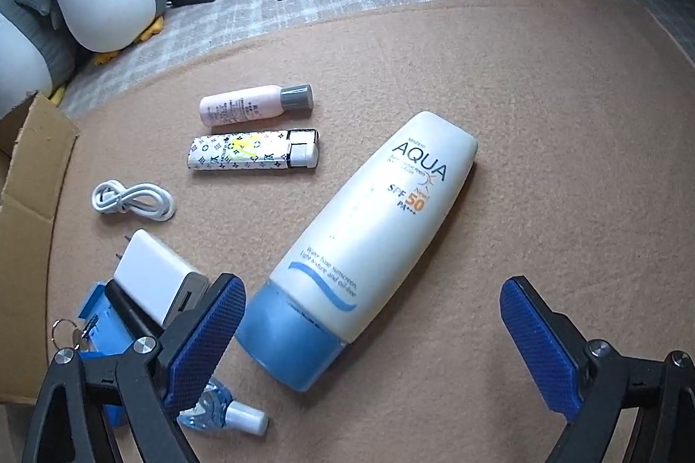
If this photo were printed on clear film and viewed from the front, would the white charger be on the right or left of the sunscreen tube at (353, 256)?
Left

If a pointer moved straight across the picture from left to right, would it pass the white charger before the sunscreen tube?
Yes

